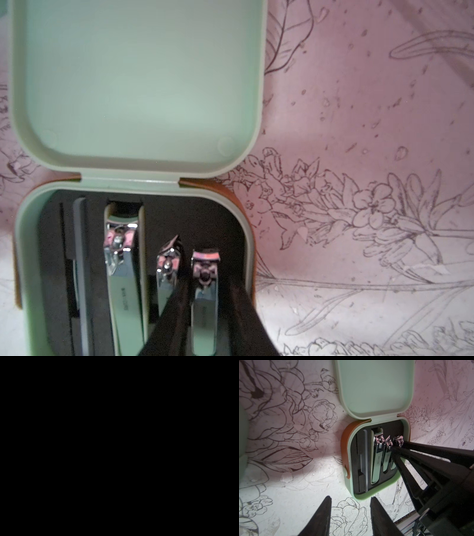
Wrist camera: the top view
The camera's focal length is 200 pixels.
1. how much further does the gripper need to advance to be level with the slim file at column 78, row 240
Around 0.4 in to go.
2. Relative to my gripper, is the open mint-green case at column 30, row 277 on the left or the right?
I'm going with left.
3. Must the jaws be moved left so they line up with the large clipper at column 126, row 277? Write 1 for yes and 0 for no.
1
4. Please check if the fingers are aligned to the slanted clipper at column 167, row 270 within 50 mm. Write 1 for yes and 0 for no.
1
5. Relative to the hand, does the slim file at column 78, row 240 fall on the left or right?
My answer: left.
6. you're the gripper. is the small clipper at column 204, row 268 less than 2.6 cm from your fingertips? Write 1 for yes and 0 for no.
1
